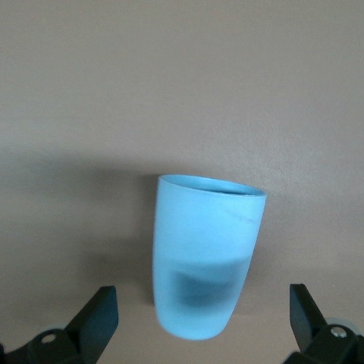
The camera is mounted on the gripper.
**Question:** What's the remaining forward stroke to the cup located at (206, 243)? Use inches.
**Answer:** 0.5 inches

